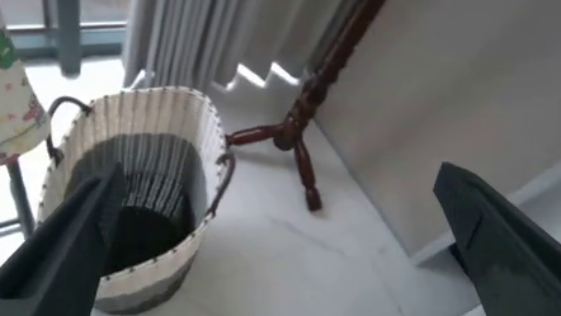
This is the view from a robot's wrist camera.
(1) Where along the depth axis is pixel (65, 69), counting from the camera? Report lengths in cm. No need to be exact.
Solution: 129
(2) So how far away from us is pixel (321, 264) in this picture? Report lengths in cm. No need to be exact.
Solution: 136
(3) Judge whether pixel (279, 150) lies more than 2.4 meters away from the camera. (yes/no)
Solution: no
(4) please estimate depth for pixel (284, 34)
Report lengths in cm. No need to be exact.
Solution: 158
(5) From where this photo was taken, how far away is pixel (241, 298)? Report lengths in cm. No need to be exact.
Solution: 118
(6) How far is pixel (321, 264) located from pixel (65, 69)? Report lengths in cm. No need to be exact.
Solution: 106
